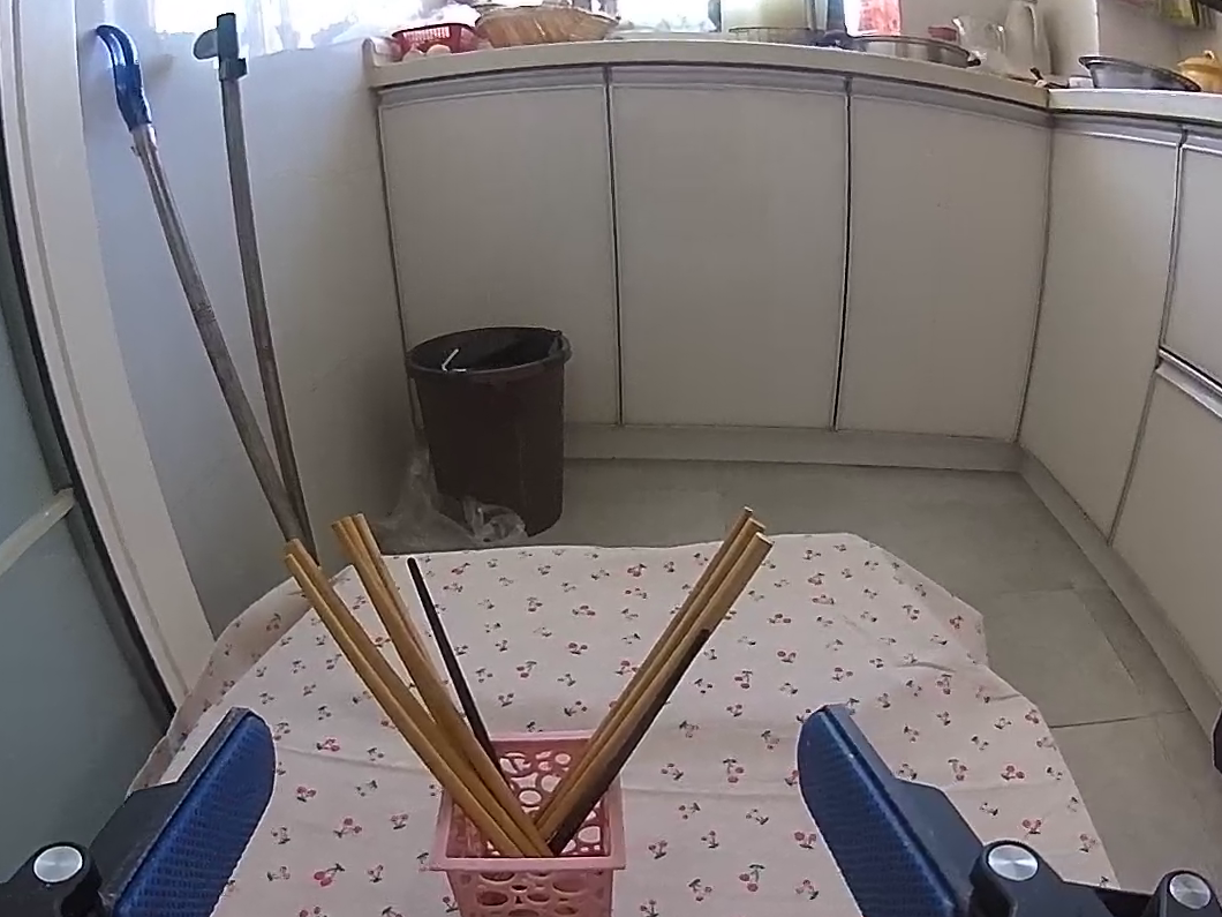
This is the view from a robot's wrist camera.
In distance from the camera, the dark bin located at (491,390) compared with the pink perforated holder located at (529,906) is farther.
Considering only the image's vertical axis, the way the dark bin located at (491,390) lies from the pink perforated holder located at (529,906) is up.
